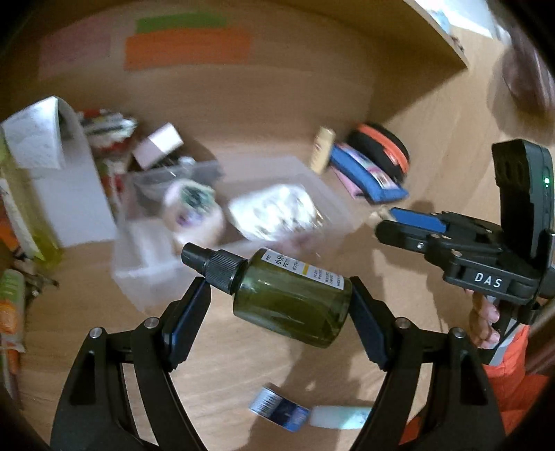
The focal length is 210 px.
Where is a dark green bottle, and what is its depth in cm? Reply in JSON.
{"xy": [288, 296], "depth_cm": 9.2}
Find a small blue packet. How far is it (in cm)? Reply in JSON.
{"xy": [269, 404], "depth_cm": 13.6}
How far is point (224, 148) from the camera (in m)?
0.38
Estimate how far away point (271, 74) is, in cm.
31.2
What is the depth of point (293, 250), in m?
0.22
